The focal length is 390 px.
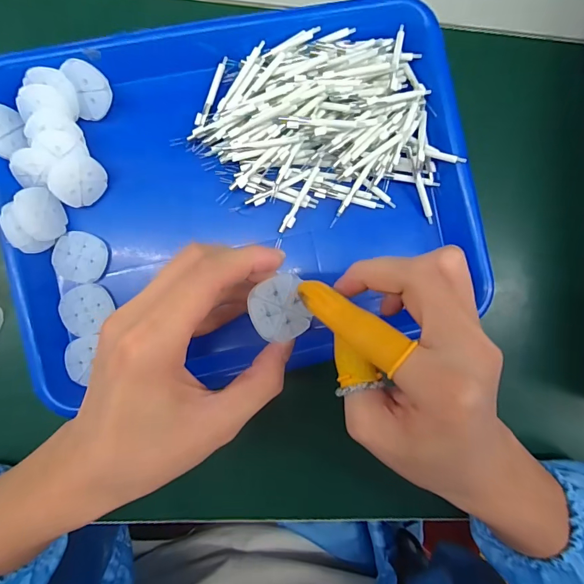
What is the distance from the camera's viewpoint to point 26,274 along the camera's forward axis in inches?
10.05

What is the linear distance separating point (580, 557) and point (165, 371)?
27.2 cm

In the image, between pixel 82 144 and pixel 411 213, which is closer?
pixel 82 144

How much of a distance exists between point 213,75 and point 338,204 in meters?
0.132

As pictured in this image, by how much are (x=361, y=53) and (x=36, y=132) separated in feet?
0.759

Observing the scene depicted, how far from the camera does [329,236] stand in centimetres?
30.4

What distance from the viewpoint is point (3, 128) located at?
24.9cm

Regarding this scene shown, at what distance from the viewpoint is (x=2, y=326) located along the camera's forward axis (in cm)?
27.8

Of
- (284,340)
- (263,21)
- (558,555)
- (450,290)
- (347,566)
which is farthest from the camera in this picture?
(347,566)

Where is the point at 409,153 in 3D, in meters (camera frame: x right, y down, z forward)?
(0.086, -0.102, 0.293)

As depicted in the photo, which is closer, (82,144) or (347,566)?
(82,144)

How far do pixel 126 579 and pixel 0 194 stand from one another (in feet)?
0.939

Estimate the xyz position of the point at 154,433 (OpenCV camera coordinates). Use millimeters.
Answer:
(-64, 66, 180)

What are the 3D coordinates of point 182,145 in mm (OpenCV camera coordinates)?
(-80, -106, 280)

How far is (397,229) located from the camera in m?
0.316

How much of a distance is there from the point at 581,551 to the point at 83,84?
0.432m

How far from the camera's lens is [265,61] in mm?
273

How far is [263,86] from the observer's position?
0.275 metres

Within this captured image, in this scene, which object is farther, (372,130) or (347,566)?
(347,566)

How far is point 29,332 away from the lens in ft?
0.831

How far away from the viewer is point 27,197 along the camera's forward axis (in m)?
0.248

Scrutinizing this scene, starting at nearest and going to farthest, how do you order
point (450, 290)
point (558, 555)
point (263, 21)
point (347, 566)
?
point (450, 290) < point (558, 555) < point (263, 21) < point (347, 566)

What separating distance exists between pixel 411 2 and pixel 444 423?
0.288 m
